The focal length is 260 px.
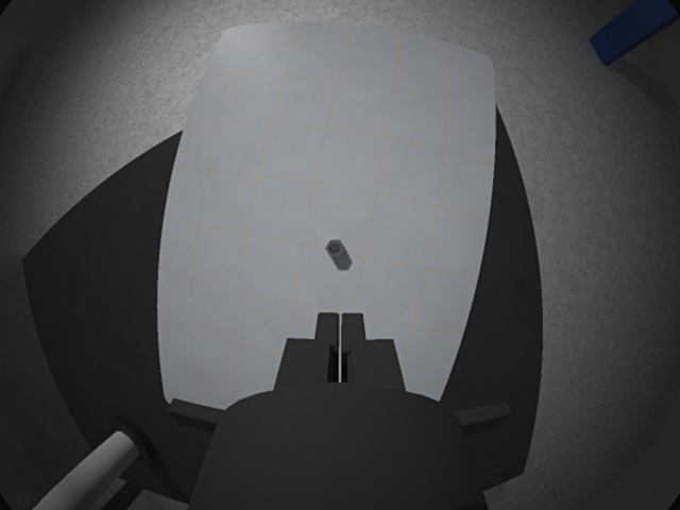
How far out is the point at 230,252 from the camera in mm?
210

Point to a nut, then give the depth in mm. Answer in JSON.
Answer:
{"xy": [335, 254], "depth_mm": 197}

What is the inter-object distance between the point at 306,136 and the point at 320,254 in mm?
99

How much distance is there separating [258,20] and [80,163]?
162.1 cm

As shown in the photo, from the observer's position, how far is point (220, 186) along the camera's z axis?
0.677ft

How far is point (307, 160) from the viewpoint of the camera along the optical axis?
20.0 centimetres

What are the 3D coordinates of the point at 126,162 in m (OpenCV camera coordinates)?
(-1.275, -0.557, 1.106)

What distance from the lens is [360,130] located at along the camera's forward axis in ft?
0.643

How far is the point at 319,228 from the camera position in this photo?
204 mm

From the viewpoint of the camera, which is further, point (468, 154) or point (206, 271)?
point (206, 271)

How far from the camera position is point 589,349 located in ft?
3.313

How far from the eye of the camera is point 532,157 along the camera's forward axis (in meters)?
0.974

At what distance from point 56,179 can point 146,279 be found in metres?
2.504

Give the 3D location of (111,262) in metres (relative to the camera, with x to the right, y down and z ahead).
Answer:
(-0.273, 0.009, 0.223)

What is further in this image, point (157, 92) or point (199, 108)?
point (157, 92)

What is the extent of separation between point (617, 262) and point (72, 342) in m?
2.331

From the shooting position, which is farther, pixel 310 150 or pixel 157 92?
pixel 157 92

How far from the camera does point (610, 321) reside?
987 mm
